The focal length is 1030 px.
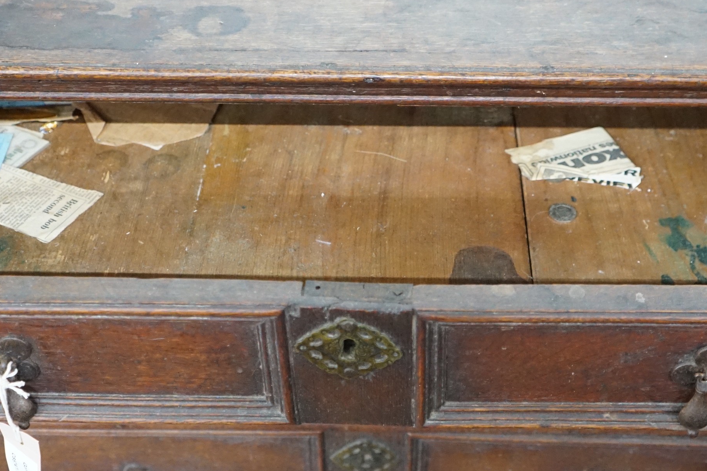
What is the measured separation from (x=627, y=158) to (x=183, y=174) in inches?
20.6

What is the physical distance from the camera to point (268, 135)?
1.25 metres

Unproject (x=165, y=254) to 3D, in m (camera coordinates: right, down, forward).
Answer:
(-0.20, 0.02, 1.10)

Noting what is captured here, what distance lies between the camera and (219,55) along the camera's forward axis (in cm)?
94

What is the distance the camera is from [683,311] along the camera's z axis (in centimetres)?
86

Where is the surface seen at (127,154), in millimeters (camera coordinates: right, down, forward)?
(-267, -95, 1228)

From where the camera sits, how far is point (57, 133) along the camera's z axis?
1262 millimetres

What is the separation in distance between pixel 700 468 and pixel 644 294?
0.40m

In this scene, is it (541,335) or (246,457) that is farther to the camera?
(246,457)

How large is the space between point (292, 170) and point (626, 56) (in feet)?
1.40

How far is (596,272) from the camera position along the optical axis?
107 cm

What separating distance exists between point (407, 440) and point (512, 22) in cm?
47

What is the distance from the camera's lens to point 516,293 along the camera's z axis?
872mm

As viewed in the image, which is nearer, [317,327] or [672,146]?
[317,327]

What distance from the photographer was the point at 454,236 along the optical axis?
1.11m

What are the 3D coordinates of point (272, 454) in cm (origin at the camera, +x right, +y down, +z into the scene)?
(-9, 25, 118)

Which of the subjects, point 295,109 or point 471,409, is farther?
point 295,109

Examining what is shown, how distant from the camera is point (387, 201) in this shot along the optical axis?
1156mm

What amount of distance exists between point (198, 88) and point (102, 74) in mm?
85

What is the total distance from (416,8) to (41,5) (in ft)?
1.18

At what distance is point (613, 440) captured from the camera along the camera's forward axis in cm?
113
